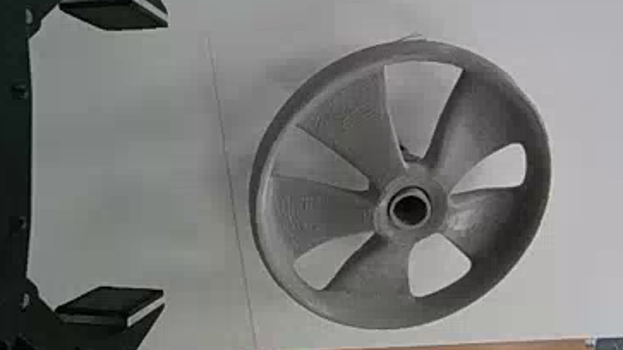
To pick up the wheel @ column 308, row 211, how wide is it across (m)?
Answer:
0.275 m
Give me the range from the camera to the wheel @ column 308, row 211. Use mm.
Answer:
342 mm
